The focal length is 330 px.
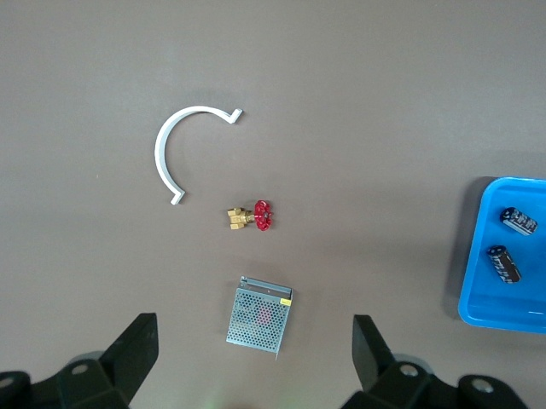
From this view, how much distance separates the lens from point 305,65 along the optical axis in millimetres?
536

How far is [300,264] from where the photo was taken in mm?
603

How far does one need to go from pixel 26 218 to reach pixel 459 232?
0.791m

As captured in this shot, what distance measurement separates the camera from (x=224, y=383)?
2.173ft

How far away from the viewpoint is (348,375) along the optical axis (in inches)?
25.26

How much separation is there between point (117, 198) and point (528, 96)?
0.715 metres

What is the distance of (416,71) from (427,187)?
7.55 inches

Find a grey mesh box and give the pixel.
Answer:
(260, 316)

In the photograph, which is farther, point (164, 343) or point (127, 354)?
point (164, 343)

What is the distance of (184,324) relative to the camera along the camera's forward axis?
0.642 metres

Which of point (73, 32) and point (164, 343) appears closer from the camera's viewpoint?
point (73, 32)

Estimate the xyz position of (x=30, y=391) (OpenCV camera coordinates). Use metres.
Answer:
(-0.074, 0.056, 0.100)

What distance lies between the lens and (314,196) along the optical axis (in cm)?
57.7

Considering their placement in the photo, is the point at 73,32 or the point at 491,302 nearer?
the point at 73,32

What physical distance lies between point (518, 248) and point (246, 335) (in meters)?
0.503

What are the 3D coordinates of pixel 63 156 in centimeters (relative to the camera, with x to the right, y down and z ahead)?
(-38.2, -9.3, 59.0)

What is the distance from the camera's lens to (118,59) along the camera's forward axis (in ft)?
1.809

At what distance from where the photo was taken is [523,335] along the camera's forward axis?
0.603 metres
